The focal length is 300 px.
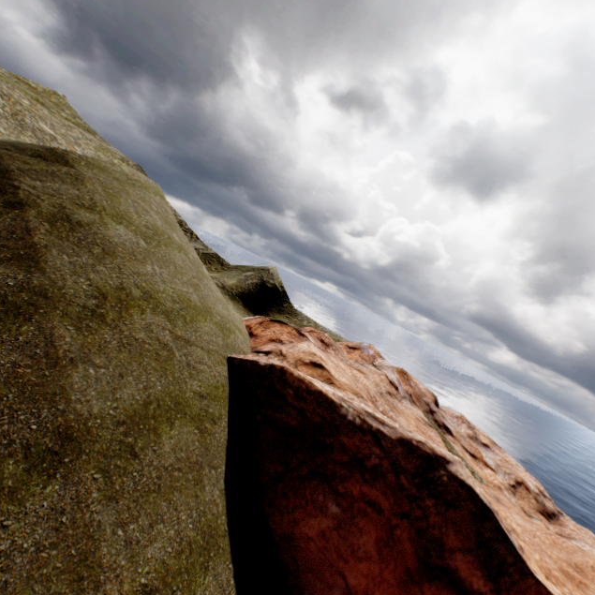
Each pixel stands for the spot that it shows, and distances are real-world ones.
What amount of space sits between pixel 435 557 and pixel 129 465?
10.7 metres

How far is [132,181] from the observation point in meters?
13.6

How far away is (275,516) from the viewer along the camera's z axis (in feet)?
34.4

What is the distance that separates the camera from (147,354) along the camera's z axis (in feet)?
30.2

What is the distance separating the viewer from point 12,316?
23.4 feet

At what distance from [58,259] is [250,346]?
9176 mm

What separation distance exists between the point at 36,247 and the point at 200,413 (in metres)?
6.79

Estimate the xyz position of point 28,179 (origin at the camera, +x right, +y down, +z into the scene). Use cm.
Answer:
(-868, -380, 969)

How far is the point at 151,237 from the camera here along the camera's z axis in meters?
12.1

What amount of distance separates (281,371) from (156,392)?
16.0ft

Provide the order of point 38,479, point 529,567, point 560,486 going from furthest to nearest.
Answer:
point 560,486, point 529,567, point 38,479

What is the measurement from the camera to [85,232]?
969 centimetres

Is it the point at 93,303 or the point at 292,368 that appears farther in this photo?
the point at 292,368

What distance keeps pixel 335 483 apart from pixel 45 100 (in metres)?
71.6

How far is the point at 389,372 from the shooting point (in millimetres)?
22553

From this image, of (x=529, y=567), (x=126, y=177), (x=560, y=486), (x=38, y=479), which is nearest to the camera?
(x=38, y=479)

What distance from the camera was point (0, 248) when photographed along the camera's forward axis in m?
7.80

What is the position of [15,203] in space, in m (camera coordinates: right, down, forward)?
(-8.24, -2.73, 8.78)

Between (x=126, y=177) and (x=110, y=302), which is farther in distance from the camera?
(x=126, y=177)

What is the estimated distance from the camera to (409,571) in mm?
10101

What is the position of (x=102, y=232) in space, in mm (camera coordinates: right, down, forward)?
(-6582, -2177, 10144)

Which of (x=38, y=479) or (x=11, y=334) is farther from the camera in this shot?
(x=11, y=334)

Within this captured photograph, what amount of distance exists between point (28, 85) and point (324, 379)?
7274 centimetres
